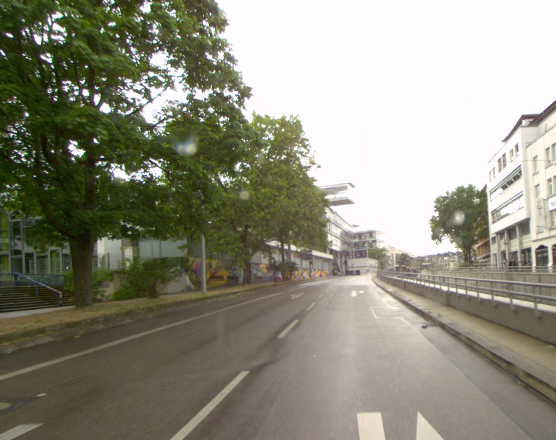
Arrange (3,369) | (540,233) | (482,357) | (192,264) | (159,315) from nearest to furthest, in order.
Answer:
1. (482,357)
2. (3,369)
3. (159,315)
4. (192,264)
5. (540,233)

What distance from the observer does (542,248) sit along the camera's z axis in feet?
135

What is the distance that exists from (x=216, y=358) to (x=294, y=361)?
5.55ft

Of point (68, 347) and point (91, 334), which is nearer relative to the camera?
point (68, 347)

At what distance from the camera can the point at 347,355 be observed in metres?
7.05

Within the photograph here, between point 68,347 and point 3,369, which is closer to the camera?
point 3,369

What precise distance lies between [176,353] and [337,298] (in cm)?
1280

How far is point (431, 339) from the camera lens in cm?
790

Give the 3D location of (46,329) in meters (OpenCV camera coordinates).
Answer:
(-6.26, 3.12, 11.75)

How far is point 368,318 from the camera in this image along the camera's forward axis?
1177 centimetres

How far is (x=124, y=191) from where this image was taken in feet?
69.4

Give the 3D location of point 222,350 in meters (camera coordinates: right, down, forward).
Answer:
(-1.16, 2.89, 8.55)

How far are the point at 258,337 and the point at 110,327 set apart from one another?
18.2 feet

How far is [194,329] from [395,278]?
17.7 m

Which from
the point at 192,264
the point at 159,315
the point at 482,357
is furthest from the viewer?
the point at 192,264

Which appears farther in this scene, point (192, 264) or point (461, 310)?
point (192, 264)

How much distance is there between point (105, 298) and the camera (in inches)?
1134

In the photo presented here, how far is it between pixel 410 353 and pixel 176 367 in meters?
4.38

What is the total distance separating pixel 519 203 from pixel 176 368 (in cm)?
5087

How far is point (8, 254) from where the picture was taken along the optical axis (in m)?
40.4

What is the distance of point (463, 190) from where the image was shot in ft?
245

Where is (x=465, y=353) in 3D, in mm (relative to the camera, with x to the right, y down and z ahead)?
(3488, 2446, 6413)

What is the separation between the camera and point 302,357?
23.6ft
